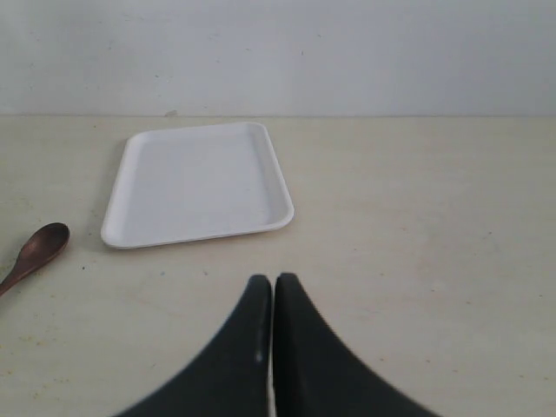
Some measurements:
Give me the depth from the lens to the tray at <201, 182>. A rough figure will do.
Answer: 52 centimetres.
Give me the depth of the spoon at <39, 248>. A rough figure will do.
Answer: 41 centimetres.
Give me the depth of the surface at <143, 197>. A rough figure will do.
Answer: 50 centimetres.
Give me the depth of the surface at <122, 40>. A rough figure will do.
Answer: 63 centimetres.
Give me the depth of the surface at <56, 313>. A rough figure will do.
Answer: 36 centimetres.
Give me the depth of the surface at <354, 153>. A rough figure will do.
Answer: 57 centimetres.
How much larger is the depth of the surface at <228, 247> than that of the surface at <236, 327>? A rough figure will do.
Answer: 34 centimetres.
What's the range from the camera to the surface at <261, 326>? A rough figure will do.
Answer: 9 centimetres.
